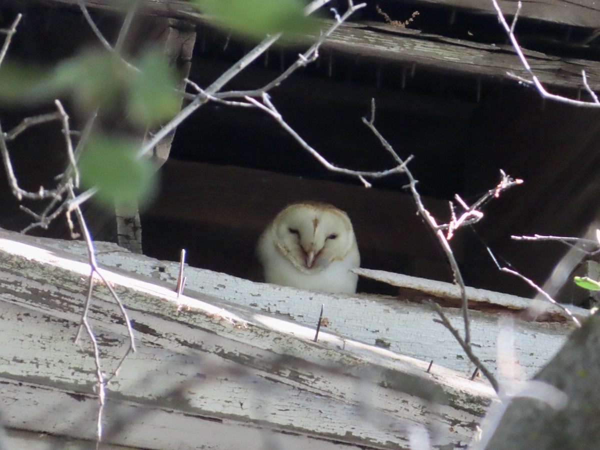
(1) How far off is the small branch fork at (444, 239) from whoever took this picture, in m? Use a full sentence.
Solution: Looking through the camera, the small branch fork at (444, 239) is about 1.52m away.
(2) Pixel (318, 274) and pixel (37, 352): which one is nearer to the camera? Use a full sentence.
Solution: Between pixel (318, 274) and pixel (37, 352), the lens is nearest to pixel (37, 352).
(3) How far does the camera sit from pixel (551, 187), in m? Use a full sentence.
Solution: The photo places pixel (551, 187) at a depth of 2.13m.
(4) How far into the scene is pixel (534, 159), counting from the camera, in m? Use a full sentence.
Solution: The photo places pixel (534, 159) at a depth of 2.19m.
